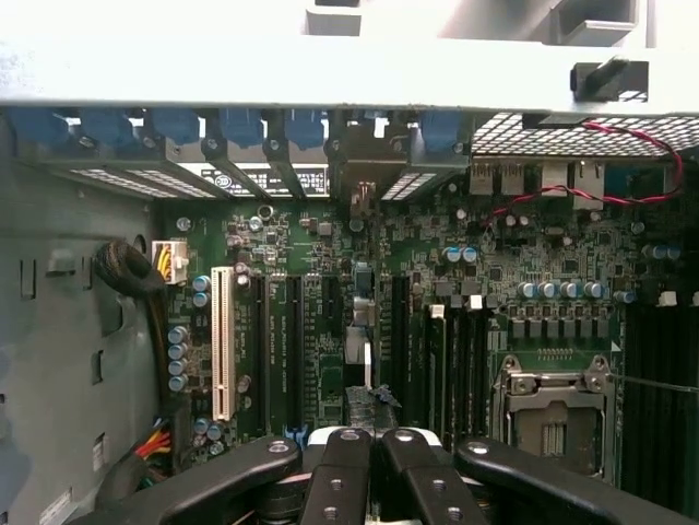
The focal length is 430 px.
What's the distance from my viewpoint to the spot at pixel (596, 362)? No need to be exact. 0.26 m.
What's the distance from my viewpoint to the spot at pixel (594, 396)? No need to be exact. 0.26 m.
What's the distance from my viewpoint to the spot at pixel (447, 269)? No need to be exact. 0.25 m.
What's the distance from my viewpoint to the spot at pixel (157, 244)? No need to be exact. 0.23 m.
What's the distance from my viewpoint to the spot at pixel (243, 465)? No need to be exact. 0.09 m.
What's the distance from my viewpoint to the spot at pixel (179, 288)? No need to be exact. 0.25 m.
What distance separates the spot at pixel (21, 467) from the camera? No need to be exact. 0.14 m.
